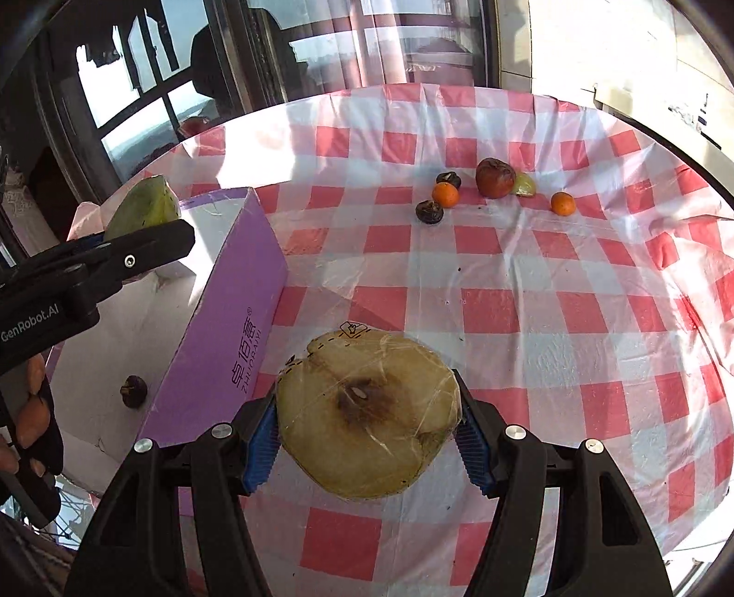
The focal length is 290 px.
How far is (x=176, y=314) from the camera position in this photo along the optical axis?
331 millimetres

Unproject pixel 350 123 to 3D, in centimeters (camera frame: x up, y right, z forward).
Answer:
(28.5, -2.7, 40.2)

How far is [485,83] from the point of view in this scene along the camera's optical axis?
485 mm

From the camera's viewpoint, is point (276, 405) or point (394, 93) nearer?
point (276, 405)

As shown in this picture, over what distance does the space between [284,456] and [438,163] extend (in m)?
0.475

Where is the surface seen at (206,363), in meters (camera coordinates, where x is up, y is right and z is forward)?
(-0.043, -0.109, 0.169)

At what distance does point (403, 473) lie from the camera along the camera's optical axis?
7.2 centimetres

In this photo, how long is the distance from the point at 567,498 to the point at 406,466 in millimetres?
50

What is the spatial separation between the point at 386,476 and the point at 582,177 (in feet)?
1.770

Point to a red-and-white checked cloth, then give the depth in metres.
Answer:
[529, 313], 0.258 metres

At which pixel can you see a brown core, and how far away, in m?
[365,402], 0.087 m

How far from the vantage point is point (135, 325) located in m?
0.319

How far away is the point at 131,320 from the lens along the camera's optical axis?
31.3cm

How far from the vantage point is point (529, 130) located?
36.6 centimetres

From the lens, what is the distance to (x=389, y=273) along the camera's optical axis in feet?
1.049

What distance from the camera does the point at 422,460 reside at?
7.5 centimetres

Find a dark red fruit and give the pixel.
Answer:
(495,177)

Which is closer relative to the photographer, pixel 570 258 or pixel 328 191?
pixel 570 258

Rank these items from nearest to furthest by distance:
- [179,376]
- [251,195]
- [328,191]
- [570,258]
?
[179,376] < [251,195] < [570,258] < [328,191]

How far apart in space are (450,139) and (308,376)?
0.459m
